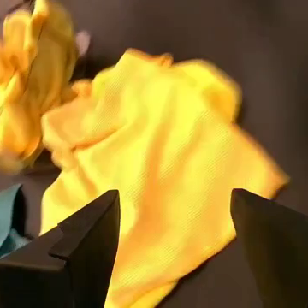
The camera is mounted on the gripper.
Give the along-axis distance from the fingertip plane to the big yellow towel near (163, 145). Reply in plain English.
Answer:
The approach depth from the fingertips to the big yellow towel near (163, 145) is about 124 mm.
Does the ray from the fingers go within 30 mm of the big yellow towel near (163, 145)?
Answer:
Yes.
